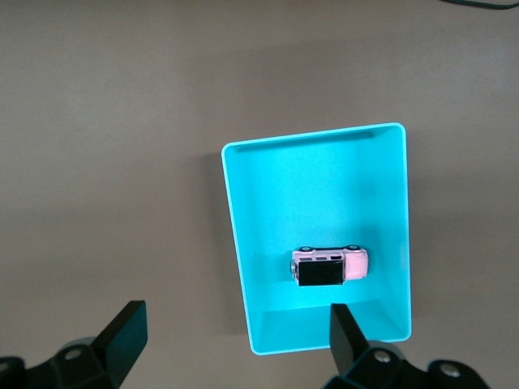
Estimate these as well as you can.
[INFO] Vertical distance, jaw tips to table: 36.5 centimetres.
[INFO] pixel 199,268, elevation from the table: 0.0 centimetres.
